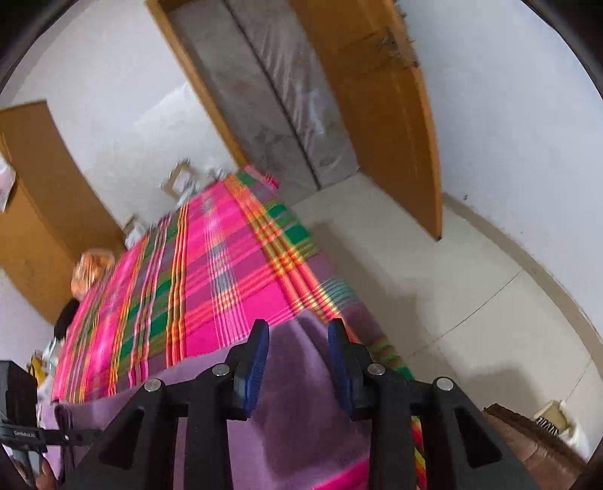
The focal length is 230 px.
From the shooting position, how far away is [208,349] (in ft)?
0.606

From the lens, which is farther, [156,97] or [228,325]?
[156,97]

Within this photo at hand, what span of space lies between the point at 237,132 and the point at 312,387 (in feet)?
5.492

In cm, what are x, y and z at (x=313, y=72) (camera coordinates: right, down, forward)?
(10.6, -140.2, 124.8)

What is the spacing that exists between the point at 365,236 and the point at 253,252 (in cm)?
109.1

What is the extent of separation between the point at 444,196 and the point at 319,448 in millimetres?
1396

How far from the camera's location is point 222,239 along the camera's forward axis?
322mm

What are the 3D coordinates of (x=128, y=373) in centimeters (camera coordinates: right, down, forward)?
(-20.8, 13.2, 20.1)

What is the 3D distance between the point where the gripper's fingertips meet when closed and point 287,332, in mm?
21

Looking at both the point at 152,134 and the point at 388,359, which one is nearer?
the point at 388,359

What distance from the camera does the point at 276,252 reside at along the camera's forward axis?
9.60 inches

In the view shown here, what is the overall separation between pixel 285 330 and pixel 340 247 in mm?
1163

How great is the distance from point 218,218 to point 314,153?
150.8 cm

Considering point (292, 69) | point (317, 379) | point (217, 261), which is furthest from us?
point (292, 69)

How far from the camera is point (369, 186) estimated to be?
63.36 inches

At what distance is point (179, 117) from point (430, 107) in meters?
1.291

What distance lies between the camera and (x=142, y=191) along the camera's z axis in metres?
1.213

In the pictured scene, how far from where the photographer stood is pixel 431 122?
0.633 m

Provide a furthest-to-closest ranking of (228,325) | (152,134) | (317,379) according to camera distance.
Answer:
(152,134)
(228,325)
(317,379)

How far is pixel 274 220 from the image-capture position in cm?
29.5

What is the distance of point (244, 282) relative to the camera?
23.1 centimetres

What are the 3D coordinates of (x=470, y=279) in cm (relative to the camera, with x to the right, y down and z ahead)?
(74.0, 6.6, 79.6)

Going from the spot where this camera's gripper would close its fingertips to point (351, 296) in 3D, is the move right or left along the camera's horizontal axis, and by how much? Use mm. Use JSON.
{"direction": "right", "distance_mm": 38}

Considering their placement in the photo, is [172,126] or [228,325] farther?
[172,126]

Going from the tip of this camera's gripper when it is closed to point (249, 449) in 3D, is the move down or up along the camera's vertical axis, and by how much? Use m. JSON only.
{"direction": "down", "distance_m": 0.076}

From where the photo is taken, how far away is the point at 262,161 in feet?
5.153

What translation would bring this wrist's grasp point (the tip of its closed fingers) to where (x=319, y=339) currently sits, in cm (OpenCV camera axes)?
(1.2, 1.2, 1.5)
